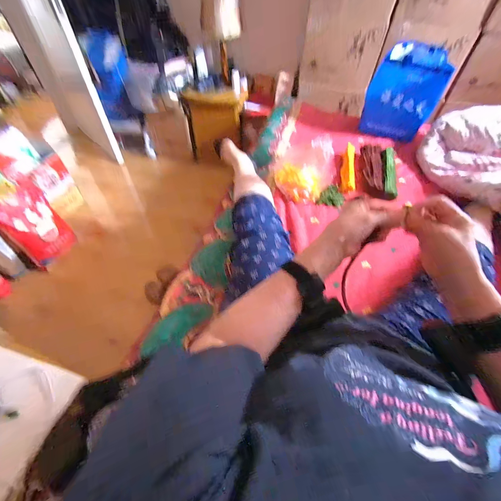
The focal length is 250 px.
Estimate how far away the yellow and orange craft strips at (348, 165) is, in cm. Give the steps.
Edges: (348, 142), (349, 193)
Actual span ~ 19.7 cm
Span in the image = sqrt((349 - 348)**2 + (193 - 142)**2) = 51 px
Depth = focal length * actual span / span in the image = 250 * 19.7 / 51 = 96.6 cm
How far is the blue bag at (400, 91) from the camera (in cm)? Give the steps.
Edges: (428, 44), (379, 137)
Actual span ~ 43.6 cm
Span in the image = sqrt((428 - 379)**2 + (137 - 44)**2) = 105 px
Depth = focal length * actual span / span in the image = 250 * 43.6 / 105 = 103.8 cm
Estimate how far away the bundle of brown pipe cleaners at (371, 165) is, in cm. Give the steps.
Edges: (370, 144), (373, 188)
Actual span ~ 17.0 cm
Span in the image = sqrt((373 - 370)**2 + (188 - 144)**2) = 44 px
Depth = focal length * actual span / span in the image = 250 * 17.0 / 44 = 96.6 cm
